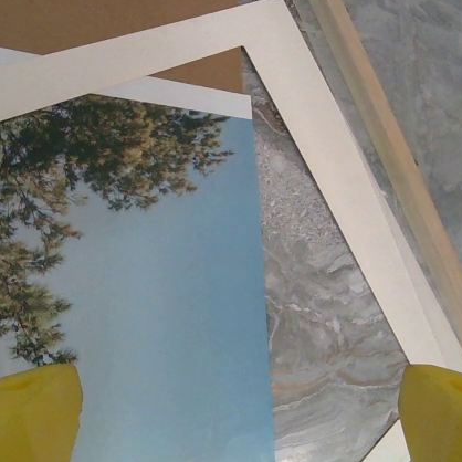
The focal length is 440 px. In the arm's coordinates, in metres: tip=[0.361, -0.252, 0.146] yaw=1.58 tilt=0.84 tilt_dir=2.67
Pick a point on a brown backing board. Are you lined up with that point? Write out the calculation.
Brown backing board: at (38, 7)
Where the gripper would land if lowered straight down: (117, 368)
Error right in the picture ≈ -0.055 m
Error up in the picture ≈ 0.177 m
Picture right, in the arm's axes = (cos(yaw), sin(yaw)) = (cos(1.58), sin(1.58)) = (-0.009, 1.000)
Picture up, in the arm's axes = (-sin(yaw), cos(yaw)) = (-1.000, -0.009)
Move = error right × picture right + error up × picture up = -0.055 × (-0.009, 1.000) + 0.177 × (-1.000, -0.009) = (-0.177, -0.057) m
Target = tip + move = (0.361, -0.252) + (-0.177, -0.057) = (0.184, -0.309) m
Length of the move = √((-0.177)² + (-0.057)²) = 0.186 m
Lined up (within 0.02 m)? 0.186 ≥ 0.02, so no
